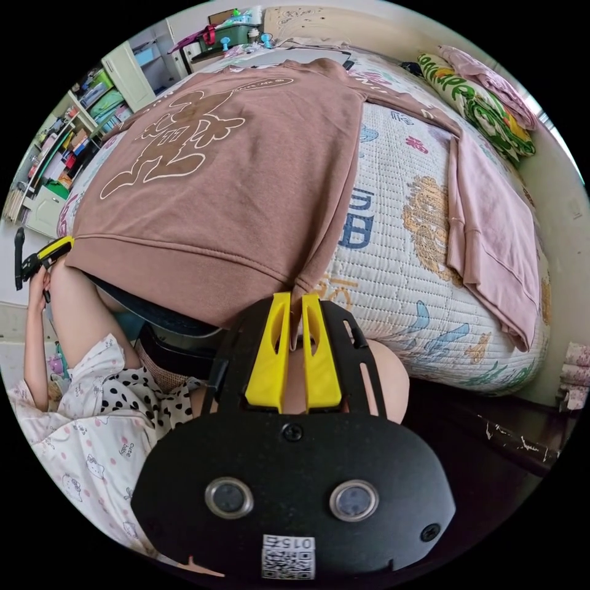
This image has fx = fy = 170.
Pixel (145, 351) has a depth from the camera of 46.6 cm.
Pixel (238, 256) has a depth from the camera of 21.4 cm.
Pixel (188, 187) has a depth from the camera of 22.4 cm.
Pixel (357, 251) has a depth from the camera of 23.9 cm.
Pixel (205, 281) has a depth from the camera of 21.5 cm.
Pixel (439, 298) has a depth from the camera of 23.1 cm.
